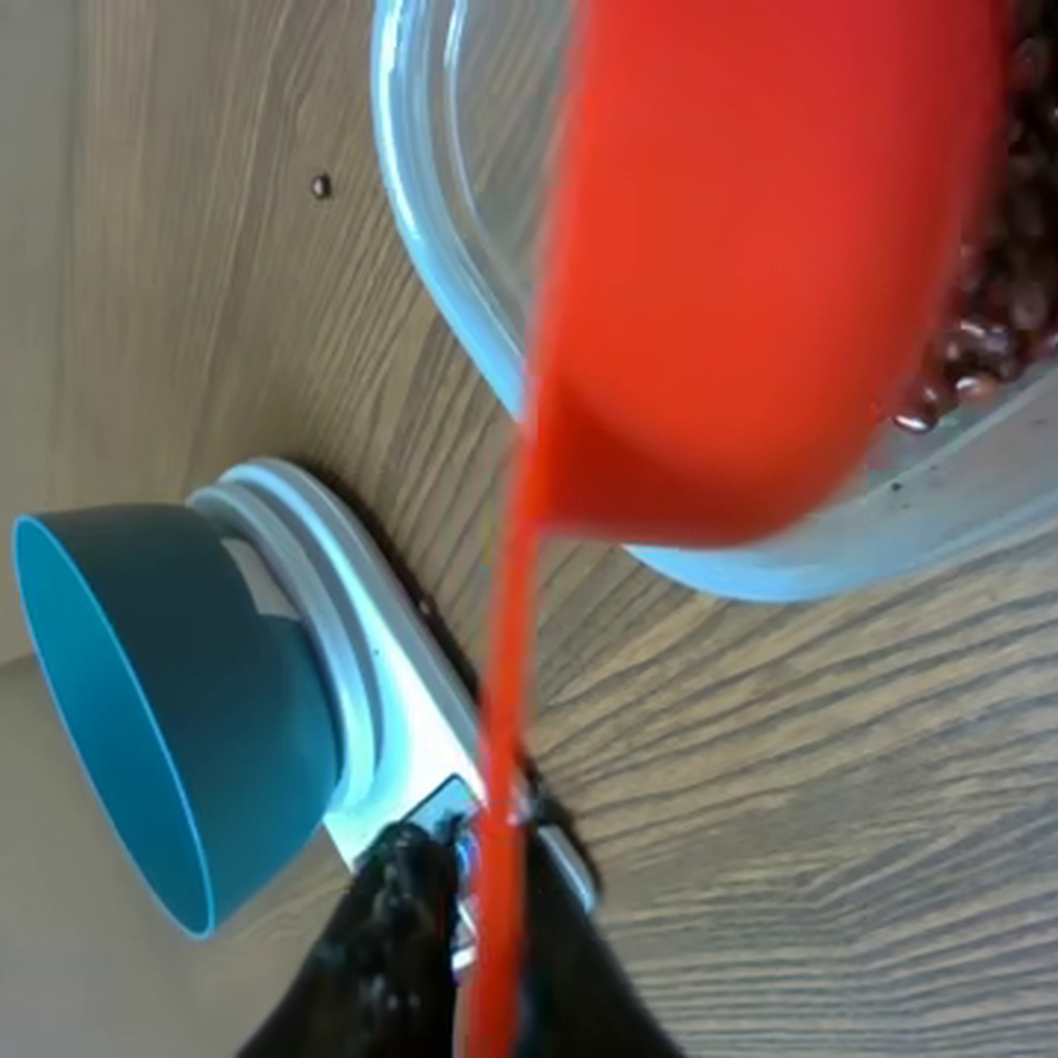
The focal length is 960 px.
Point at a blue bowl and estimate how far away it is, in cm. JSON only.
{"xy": [186, 686], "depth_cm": 28.9}
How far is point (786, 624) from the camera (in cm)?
22.3
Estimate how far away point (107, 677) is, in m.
0.42
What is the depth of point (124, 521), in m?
0.33
